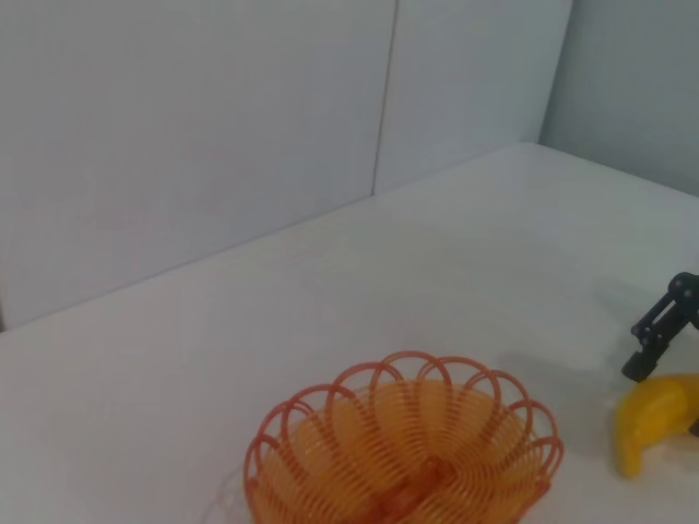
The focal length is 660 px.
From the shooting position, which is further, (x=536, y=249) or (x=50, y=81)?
(x=536, y=249)

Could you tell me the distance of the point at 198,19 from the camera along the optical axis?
0.467 metres

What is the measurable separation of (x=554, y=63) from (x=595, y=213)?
0.273m

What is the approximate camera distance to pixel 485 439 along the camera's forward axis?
376 millimetres

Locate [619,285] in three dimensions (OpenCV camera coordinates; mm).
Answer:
(250, 18, 603)

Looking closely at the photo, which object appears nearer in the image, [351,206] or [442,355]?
[442,355]

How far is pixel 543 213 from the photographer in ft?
2.395

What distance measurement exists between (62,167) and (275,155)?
19.2 centimetres

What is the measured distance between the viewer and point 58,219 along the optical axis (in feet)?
1.478

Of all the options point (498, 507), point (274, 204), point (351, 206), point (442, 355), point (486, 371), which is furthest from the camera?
point (351, 206)

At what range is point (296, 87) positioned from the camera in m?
0.566

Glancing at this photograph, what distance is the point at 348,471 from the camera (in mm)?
354

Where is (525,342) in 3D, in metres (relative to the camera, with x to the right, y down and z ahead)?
(0.141, 0.059, 0.510)

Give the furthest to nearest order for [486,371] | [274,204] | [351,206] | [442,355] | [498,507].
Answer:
[351,206]
[274,204]
[442,355]
[486,371]
[498,507]

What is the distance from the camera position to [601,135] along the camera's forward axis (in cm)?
91.3

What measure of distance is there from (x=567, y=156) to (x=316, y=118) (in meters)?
0.452

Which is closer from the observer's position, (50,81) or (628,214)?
(50,81)

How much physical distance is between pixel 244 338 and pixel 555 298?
27.0 cm

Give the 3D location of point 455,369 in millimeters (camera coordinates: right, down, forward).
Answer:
(75, 69, 439)

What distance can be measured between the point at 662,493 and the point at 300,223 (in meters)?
0.385

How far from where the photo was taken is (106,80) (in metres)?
0.435

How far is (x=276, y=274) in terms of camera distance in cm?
56.4

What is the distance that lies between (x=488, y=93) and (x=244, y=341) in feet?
1.617
